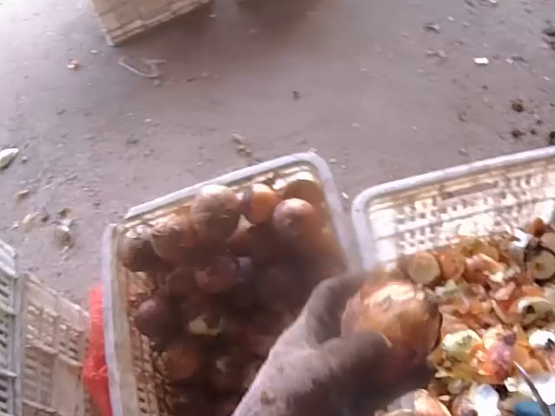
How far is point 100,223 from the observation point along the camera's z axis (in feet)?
3.719

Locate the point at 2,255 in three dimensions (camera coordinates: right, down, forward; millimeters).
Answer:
(-427, 50, 731)

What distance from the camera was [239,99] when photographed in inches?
49.52

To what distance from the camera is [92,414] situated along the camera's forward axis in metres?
0.820

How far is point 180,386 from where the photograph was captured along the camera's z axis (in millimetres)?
757

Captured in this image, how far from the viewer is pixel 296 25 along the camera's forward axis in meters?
1.354

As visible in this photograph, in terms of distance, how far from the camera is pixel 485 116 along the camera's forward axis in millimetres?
1061

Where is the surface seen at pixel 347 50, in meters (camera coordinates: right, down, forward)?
(0.160, -0.403, 1.281)

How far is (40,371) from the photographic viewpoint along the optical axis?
746mm

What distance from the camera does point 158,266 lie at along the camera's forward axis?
0.760 metres

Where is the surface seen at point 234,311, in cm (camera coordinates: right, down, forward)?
(-6.6, 15.4, 77.9)

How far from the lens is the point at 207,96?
128.7 centimetres
